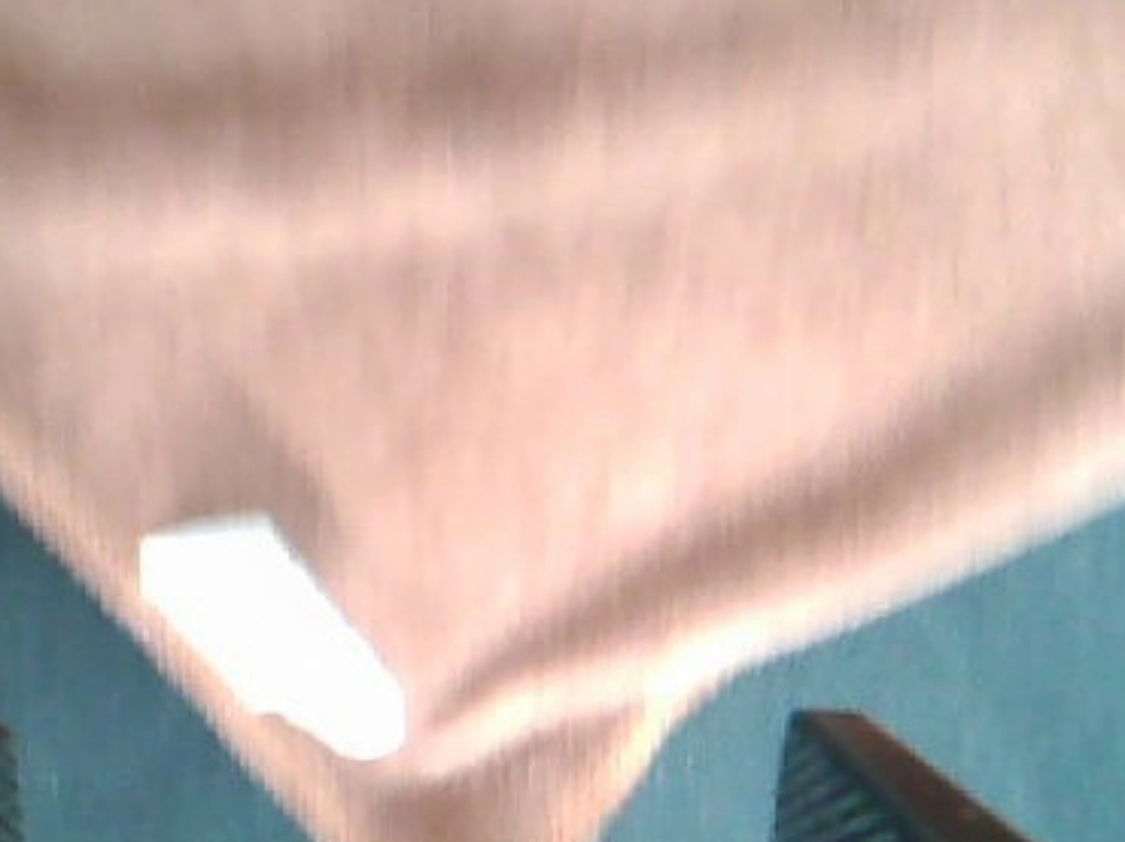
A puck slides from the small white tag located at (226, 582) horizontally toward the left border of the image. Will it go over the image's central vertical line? No.
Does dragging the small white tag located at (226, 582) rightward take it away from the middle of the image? No.
